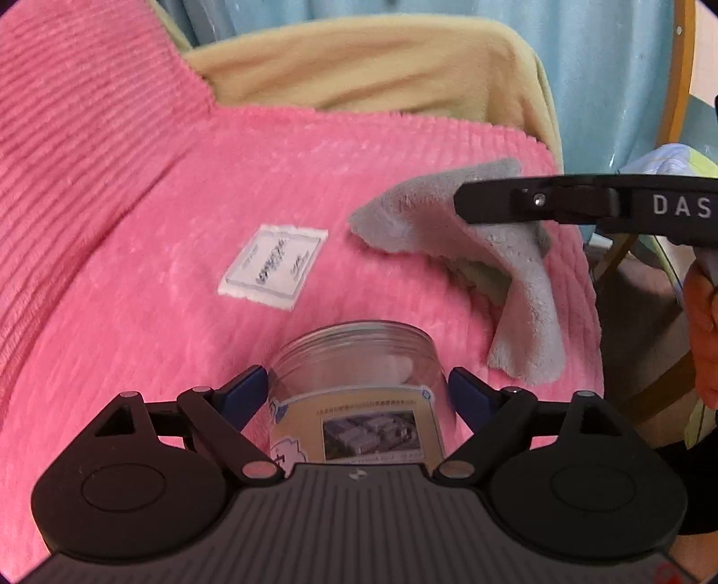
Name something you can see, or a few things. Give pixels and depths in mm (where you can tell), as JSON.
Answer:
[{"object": "yellow armrest", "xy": [382, 68], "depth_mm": 408}, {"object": "white sewn tag", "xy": [274, 265], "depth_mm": 263}, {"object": "pink corduroy blanket", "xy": [135, 225], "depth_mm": 331}, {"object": "clear plastic jar", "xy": [359, 360]}, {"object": "grey cloth", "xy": [516, 270], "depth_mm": 145}]

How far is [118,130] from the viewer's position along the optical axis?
0.321 m

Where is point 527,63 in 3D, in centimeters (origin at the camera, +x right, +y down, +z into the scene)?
(22.7, -31.2, 32.8)

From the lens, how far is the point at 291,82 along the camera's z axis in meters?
0.456

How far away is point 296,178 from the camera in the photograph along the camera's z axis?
34.6 centimetres

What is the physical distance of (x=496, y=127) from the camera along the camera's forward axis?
0.413m

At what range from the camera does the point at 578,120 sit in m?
0.496

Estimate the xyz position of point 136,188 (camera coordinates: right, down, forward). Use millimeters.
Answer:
(-298, -140, 357)

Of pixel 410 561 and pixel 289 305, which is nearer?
pixel 410 561

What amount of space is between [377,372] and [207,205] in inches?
12.12

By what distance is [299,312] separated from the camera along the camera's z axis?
23.5 centimetres

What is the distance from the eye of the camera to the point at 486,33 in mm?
318

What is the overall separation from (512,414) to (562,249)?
250 millimetres

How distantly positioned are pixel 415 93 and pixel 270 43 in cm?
24.0

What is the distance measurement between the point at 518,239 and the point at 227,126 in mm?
513

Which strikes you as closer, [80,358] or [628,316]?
[80,358]

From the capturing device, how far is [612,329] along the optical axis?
692 mm

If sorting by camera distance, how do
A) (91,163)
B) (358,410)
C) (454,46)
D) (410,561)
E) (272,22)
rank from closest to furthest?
(410,561), (358,410), (91,163), (454,46), (272,22)
